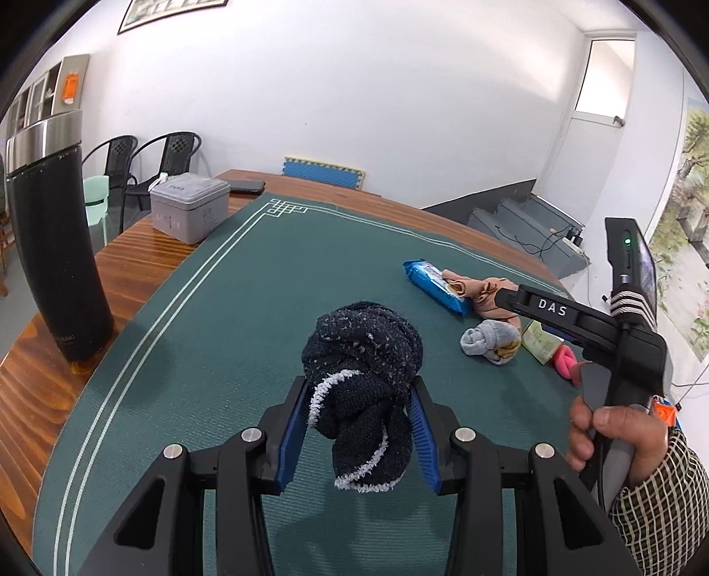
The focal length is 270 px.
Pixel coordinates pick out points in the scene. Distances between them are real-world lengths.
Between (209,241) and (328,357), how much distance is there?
0.288 meters

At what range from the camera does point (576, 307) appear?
0.139 metres

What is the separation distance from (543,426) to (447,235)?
1.527 ft

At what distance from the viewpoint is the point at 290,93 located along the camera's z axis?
136.4 centimetres

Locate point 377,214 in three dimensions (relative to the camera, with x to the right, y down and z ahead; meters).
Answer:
(0.041, -0.204, 0.544)

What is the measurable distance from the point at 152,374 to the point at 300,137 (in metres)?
1.937

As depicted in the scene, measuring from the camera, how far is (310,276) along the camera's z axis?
0.305 metres

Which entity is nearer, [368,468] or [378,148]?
[368,468]

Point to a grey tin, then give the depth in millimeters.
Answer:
(188,213), 271 millimeters

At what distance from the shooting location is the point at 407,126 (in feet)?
5.113

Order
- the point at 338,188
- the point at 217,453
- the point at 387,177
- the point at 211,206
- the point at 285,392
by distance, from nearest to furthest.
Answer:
the point at 217,453, the point at 285,392, the point at 211,206, the point at 338,188, the point at 387,177

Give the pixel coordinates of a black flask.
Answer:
[53, 239]

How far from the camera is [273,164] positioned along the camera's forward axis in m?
1.710

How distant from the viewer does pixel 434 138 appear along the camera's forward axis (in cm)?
161.6

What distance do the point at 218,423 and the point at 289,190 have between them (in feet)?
1.680

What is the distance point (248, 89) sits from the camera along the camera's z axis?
1299mm

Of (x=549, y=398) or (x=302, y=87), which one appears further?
(x=302, y=87)

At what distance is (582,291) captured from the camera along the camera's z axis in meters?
1.245

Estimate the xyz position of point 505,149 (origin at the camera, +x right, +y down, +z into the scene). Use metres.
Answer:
(1.148, -1.268, 1.624)
